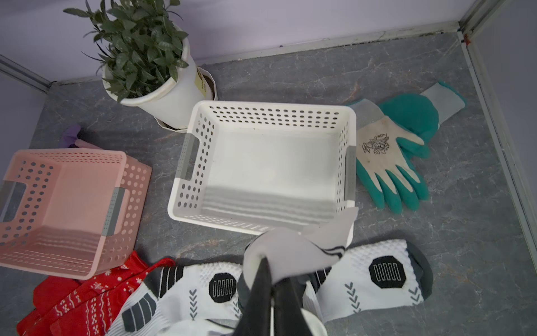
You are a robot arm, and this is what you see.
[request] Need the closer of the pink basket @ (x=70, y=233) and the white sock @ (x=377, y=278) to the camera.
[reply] white sock
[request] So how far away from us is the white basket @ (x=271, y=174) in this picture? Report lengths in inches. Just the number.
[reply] 15
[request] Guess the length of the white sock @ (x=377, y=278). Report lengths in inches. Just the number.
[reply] 8
